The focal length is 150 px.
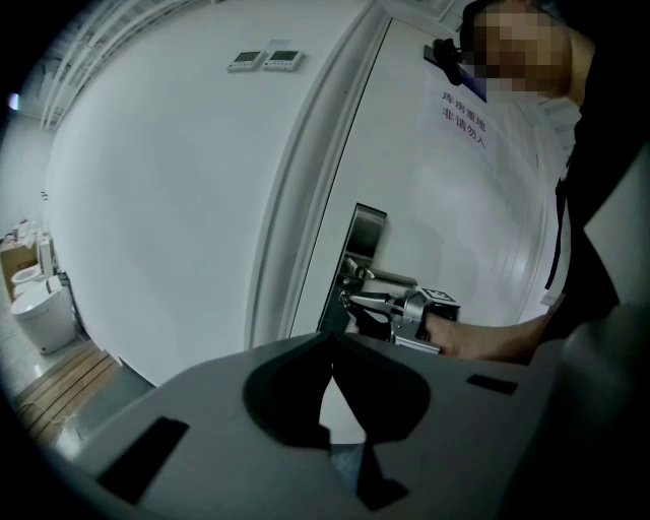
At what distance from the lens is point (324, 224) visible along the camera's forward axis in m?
0.315

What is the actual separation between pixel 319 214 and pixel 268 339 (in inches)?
12.96

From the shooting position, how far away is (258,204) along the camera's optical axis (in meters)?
0.281

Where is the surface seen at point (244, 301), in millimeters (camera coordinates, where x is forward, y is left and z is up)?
(319, 187, -96)

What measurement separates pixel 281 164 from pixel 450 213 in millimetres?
408

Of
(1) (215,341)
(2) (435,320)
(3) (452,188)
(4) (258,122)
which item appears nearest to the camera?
(2) (435,320)

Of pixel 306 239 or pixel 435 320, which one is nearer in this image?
pixel 435 320

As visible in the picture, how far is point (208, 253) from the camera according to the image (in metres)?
0.299

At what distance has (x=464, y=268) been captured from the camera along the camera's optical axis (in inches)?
13.81

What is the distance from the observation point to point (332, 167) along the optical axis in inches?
11.31

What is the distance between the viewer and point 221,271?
30.7 centimetres

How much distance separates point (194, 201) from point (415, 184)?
511 millimetres

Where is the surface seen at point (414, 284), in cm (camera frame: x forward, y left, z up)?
(28.0, -17.7, -5.2)

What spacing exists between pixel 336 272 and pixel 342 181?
0.644 feet

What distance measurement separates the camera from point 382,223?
0.312 meters

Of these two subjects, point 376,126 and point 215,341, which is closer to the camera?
point 376,126

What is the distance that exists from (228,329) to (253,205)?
0.316 m

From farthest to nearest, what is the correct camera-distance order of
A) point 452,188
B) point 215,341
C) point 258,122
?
1. point 215,341
2. point 452,188
3. point 258,122

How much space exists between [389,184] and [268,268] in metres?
0.315

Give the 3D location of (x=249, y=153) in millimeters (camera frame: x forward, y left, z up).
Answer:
(261, 159, 218)

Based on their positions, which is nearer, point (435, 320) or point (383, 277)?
point (435, 320)

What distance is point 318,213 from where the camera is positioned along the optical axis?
12.07 inches

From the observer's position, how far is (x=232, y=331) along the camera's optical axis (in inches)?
13.35
